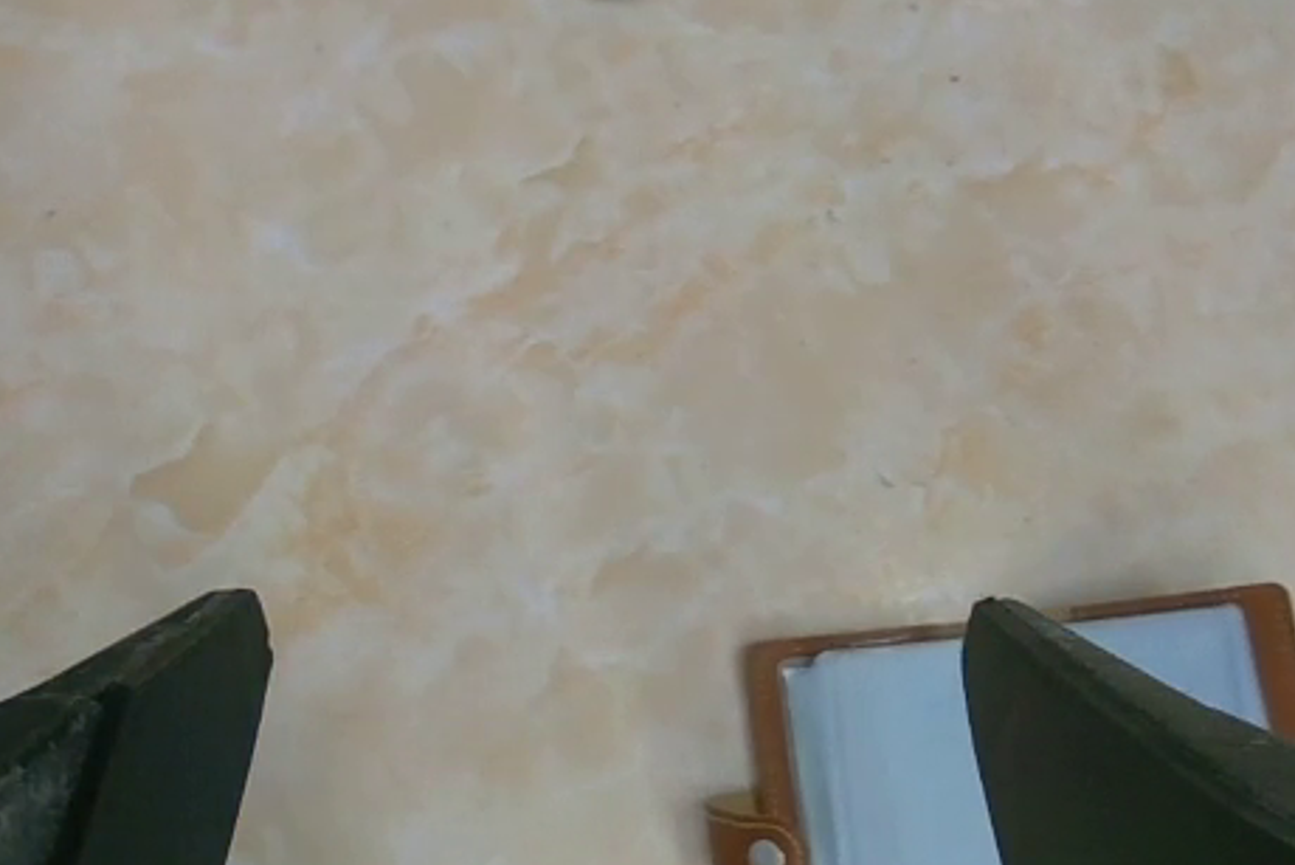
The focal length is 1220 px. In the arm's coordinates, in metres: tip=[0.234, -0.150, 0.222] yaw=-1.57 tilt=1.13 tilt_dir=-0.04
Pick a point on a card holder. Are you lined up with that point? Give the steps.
Card holder: at (747, 818)
Spot straight below the gripper: (541, 728)
Error right in the image ≈ 0.054 m
Error up in the image ≈ -0.025 m
Image right, in the arm's axes = (cos(yaw), sin(yaw)) = (cos(-1.57), sin(-1.57)) = (0.001, -1.000)
Image up, in the arm's axes = (-sin(yaw), cos(yaw)) = (1.000, 0.001)
Move = error right × image right + error up × image up = 0.054 × (0.001, -1.000) + (-0.025) × (1.000, 0.001) = (-0.025, -0.054) m
Target = tip + move = (0.234, -0.150) + (-0.025, -0.054) = (0.209, -0.204) m
Distance to move = √((-0.025)² + (-0.054)²) = 0.060 m
Lined up (within 0.02 m)? 0.060 ≥ 0.02, so no
